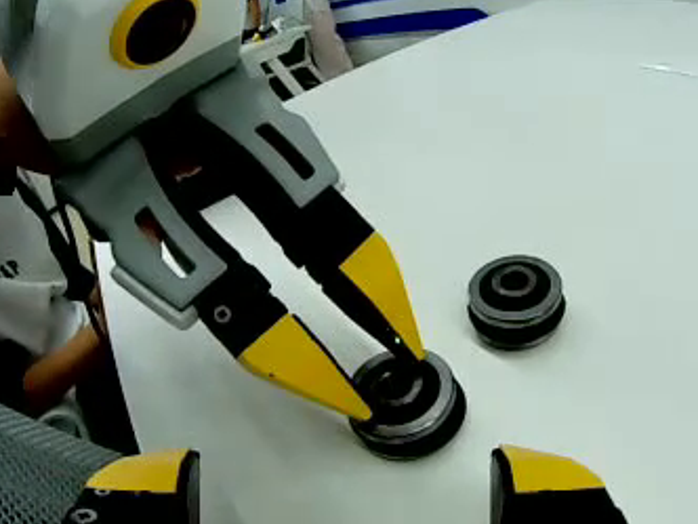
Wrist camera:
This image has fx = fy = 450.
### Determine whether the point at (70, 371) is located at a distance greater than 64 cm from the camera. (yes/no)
No

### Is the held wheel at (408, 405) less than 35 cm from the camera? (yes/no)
Yes

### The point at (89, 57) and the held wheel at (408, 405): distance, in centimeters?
Roughly 14.4 cm in a straight line.

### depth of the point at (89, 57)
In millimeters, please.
The camera is 88 mm from the point at (89, 57).

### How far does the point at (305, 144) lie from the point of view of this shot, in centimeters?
Somewhere near 15.4 cm.

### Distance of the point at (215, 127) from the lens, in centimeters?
The camera is 14.5 cm from the point at (215, 127).

